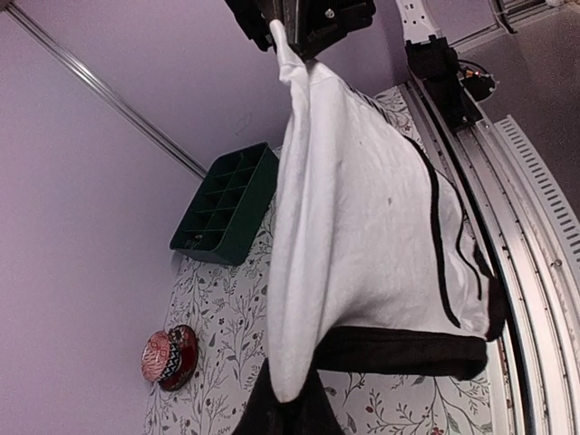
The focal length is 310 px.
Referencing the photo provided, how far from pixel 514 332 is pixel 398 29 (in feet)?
2.230

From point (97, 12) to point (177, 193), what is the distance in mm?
603

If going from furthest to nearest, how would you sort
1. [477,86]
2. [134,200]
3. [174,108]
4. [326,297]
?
[174,108]
[134,200]
[477,86]
[326,297]

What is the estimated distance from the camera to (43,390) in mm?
420

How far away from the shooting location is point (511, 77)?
46.2 cm

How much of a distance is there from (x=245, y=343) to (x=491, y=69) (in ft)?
2.447

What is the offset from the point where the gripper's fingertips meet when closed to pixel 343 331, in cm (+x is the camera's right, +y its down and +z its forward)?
(1.9, -1.2, 0.5)

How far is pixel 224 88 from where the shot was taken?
0.799 meters

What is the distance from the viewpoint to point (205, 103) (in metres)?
0.838

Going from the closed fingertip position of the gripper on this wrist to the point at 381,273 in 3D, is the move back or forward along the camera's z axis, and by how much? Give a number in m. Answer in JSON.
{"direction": "forward", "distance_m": 0.020}

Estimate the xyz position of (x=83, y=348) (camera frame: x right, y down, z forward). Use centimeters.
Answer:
(-45.0, 29.9, 53.6)

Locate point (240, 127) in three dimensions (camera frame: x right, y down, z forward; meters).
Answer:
(-0.141, -0.259, 0.903)

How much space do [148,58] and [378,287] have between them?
866 millimetres

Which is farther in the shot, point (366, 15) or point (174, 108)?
point (174, 108)

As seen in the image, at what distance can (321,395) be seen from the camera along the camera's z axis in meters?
0.069

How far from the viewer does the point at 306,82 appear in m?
0.134

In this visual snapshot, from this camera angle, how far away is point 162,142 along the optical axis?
930 millimetres

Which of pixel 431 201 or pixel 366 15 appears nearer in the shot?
pixel 431 201

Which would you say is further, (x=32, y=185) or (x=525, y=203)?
(x=32, y=185)

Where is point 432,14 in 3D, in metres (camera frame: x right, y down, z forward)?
(0.356, -0.488, 0.592)

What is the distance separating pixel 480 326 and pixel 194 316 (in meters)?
0.625

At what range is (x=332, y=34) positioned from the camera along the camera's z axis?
7.13 inches

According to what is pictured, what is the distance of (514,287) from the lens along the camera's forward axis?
11.98 inches

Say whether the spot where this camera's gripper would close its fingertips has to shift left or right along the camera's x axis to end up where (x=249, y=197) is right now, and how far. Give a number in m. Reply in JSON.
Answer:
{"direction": "left", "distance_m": 0.083}

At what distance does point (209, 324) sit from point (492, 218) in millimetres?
570

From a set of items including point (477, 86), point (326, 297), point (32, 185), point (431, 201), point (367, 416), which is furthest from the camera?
point (32, 185)

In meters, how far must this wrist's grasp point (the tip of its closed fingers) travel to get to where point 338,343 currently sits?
0.019
